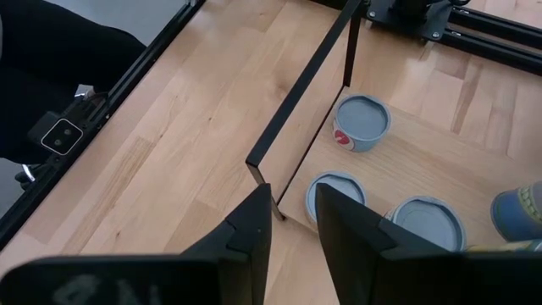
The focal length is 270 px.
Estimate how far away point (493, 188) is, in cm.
32.0
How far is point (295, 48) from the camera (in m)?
0.453
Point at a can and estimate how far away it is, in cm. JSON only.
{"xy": [362, 122], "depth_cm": 32.6}
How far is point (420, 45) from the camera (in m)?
0.446
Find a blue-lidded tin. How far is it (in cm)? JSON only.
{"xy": [517, 207], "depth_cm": 27.5}
